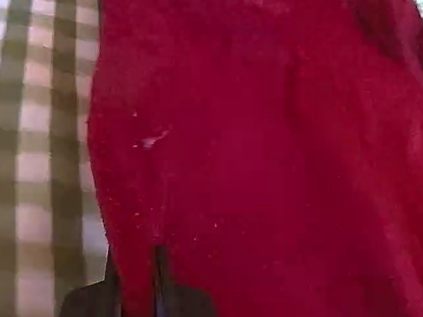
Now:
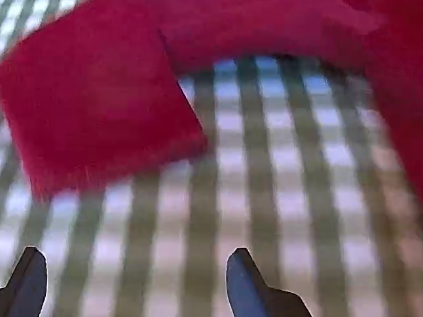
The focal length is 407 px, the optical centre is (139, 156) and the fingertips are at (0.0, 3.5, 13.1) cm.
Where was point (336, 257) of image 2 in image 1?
[14, 74]
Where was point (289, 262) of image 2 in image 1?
out of view
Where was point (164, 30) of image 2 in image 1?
out of view
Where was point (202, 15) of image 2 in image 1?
out of view
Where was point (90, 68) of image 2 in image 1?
out of view
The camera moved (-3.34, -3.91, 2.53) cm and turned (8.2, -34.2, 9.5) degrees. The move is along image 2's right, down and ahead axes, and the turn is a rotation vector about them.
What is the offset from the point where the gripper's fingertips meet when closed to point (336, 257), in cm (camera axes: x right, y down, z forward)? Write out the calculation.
In image 1: (14, 74)
Lens distortion: too large to triangulate
Depth by eye ≈ 15.3 cm
Right of the camera ≈ 8.3 cm
Down from the camera ≈ 4.2 cm
Offset = (right, down, depth) − fingertips = (8.3, 4.2, 15.3) − (0.0, 3.5, 13.1) = (8.3, 0.7, 2.2) cm
If I closed now, would that point be between the fingertips? no
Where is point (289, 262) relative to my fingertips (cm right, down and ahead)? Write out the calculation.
In image 1: out of view, so can't triangulate
Depth by eye ≈ 15.7 cm
Right of the camera ≈ 6.2 cm
Down from the camera ≈ 4.4 cm
Offset = (right, down, depth) − fingertips = (6.2, 4.4, 15.7) − (0.0, 3.5, 13.1) = (6.2, 0.9, 2.6) cm
If I closed now, would that point be between the fingertips? no
